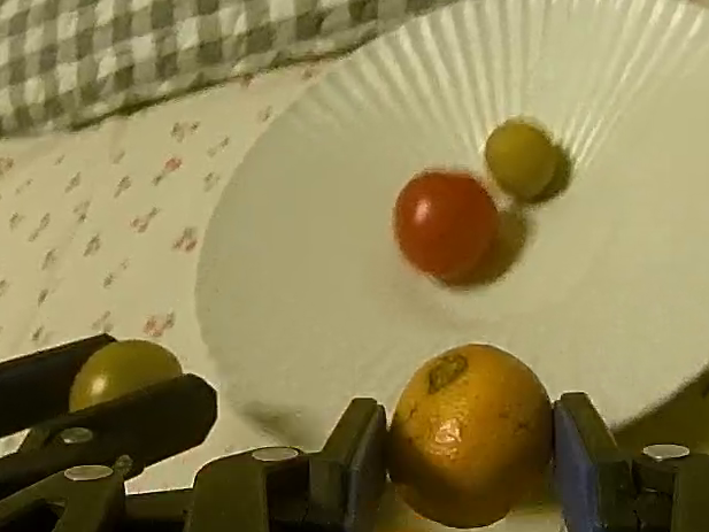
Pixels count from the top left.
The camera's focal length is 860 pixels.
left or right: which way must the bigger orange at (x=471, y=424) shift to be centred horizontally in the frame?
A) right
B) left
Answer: B
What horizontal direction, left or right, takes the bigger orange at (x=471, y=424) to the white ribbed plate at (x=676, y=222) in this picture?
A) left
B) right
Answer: B
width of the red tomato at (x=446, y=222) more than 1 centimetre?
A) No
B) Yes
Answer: B
